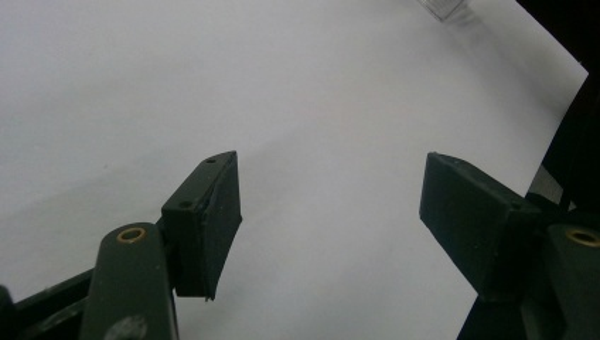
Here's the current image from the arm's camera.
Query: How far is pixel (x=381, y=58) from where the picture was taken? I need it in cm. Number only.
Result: 26.4
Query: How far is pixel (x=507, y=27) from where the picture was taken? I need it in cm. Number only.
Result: 40.0
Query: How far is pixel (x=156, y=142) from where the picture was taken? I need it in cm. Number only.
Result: 15.7
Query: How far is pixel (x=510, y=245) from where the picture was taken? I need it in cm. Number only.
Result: 7.2
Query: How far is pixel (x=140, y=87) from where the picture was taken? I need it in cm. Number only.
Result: 16.6
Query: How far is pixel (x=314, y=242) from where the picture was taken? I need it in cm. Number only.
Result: 16.7
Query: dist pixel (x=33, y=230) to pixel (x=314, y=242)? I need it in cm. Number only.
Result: 12.4
